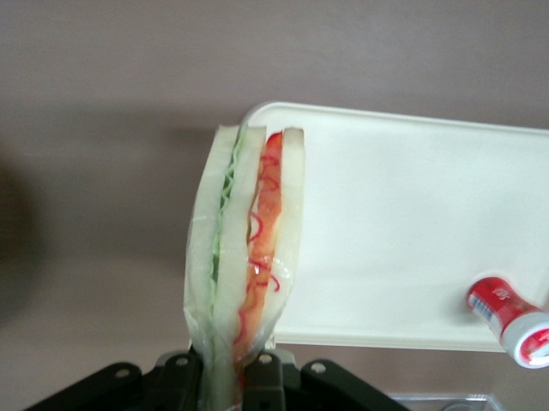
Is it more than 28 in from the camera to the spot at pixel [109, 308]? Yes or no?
No

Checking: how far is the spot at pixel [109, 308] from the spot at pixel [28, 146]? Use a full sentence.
The distance from the spot at pixel [109, 308] to the spot at pixel [28, 146] is 7.3 in.

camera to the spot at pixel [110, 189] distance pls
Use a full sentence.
From the lens, the spot at pixel [110, 189] is about 12.8 in away.

